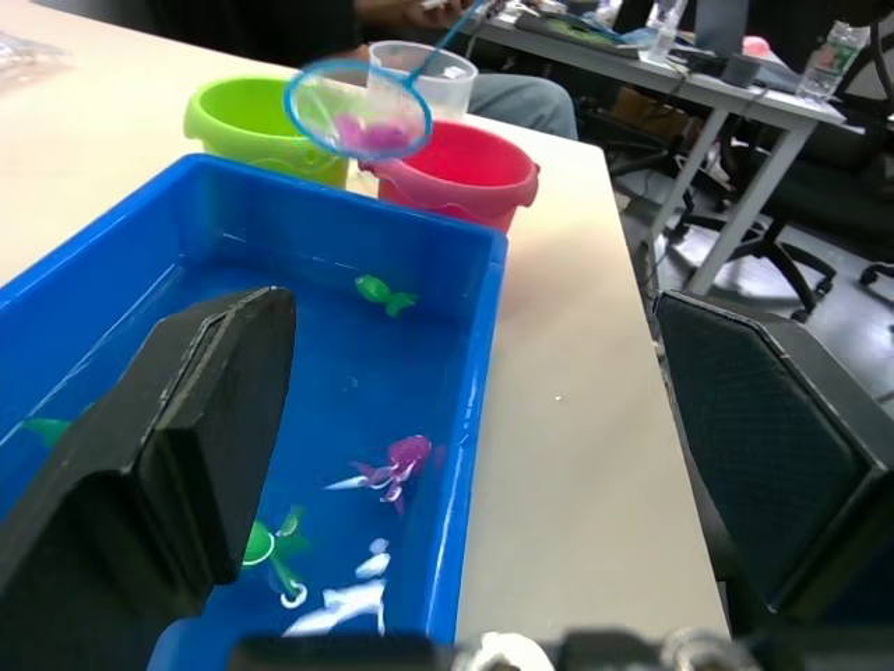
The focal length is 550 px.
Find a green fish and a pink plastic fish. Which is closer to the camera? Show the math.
Green fish: pixel (373, 290), depth ~ 33.3 cm
Pink plastic fish: pixel (408, 453), depth ~ 25.1 cm
Depths: 25.1 < 33.3
Closer: pink plastic fish
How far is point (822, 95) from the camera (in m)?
1.07
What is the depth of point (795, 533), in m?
0.06
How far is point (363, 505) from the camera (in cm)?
22.7
